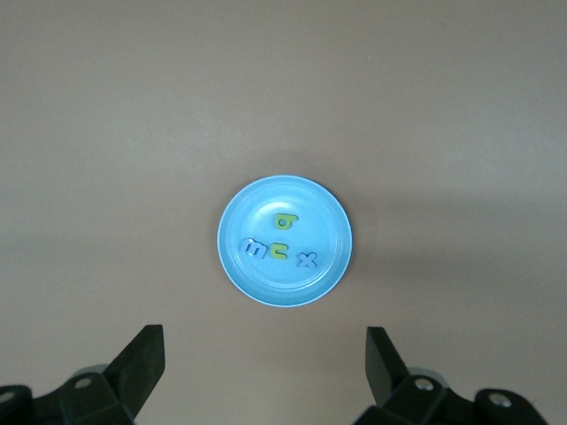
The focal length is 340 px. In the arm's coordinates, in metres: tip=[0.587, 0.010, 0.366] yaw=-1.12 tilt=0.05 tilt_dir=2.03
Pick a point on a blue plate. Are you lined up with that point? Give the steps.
Blue plate: at (284, 239)
Going straight down, the gripper lands at: (292, 235)
Gap right in the image ~ -0.012 m
Gap up in the image ~ -0.006 m
Image right, in the arm's axes = (cos(yaw), sin(yaw)) = (cos(-1.12), sin(-1.12)) = (0.436, -0.900)
Image up, in the arm's axes = (-sin(yaw), cos(yaw)) = (0.900, 0.436)
Move = gap right * image right + gap up * image up = -0.012 * (0.436, -0.900) + (-0.006) * (0.900, 0.436) = (-0.011, 0.008) m
Goal = tip + move = (0.587, 0.010) + (-0.011, 0.008) = (0.576, 0.018) m
Length of the move = sqrt((-0.011)**2 + 0.008**2) = 0.014 m
Lined up (within 0.02 m)? 0.014 < 0.02, so yes
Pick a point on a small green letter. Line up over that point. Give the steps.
Small green letter: at (284, 220)
Going straight down, the gripper lands at: (292, 235)
Gap right in the image ~ -0.011 m
Gap up in the image ~ 0.023 m
Image right, in the arm's axes = (cos(yaw), sin(yaw)) = (cos(-1.12), sin(-1.12)) = (0.436, -0.900)
Image up, in the arm's axes = (-sin(yaw), cos(yaw)) = (0.900, 0.436)
Move = gap right * image right + gap up * image up = -0.011 * (0.436, -0.900) + 0.023 * (0.900, 0.436) = (0.016, 0.020) m
Goal = tip + move = (0.587, 0.010) + (0.016, 0.020) = (0.603, 0.030) m
Length of the move = sqrt(0.016**2 + 0.020**2) = 0.026 m
Lined up before the move (within 0.02 m)? 0.026 >= 0.02, so no
